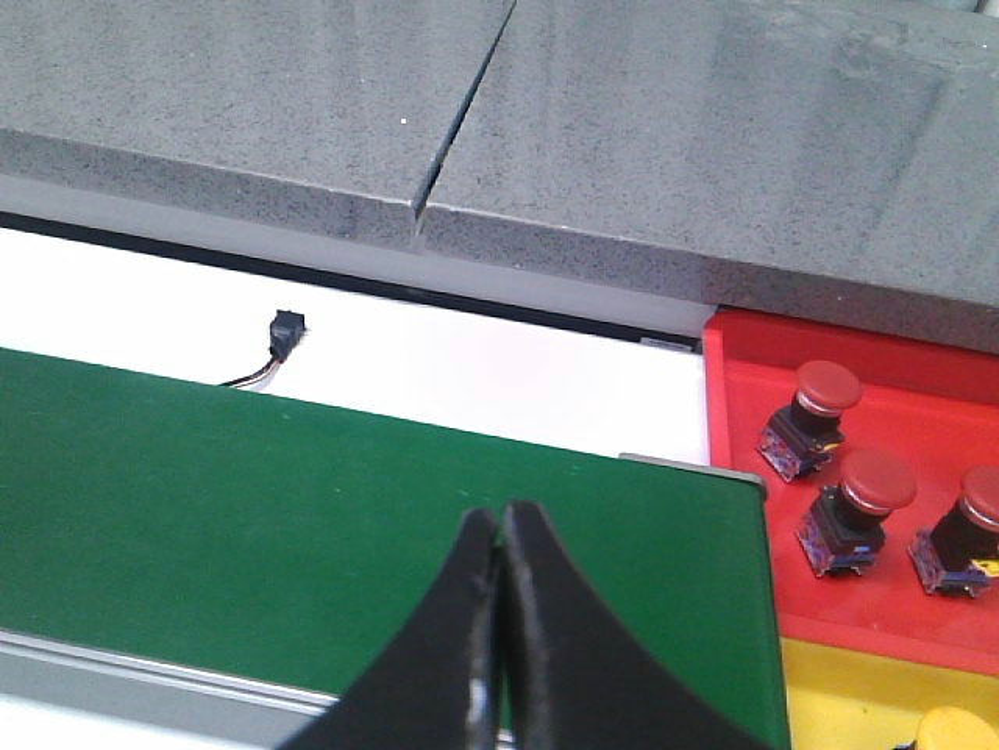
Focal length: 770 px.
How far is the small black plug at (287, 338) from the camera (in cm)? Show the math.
Physical size ≈ 3.3 cm
Edges: (287, 311), (287, 355)
Size in pixels = 355 − 311 = 44 px
Depth = focal length × physical size ÷ size in pixels = 770 × 3.3 ÷ 44 = 57.8 cm
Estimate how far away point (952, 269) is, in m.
0.524
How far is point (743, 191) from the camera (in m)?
0.576
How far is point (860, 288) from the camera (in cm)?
50.7
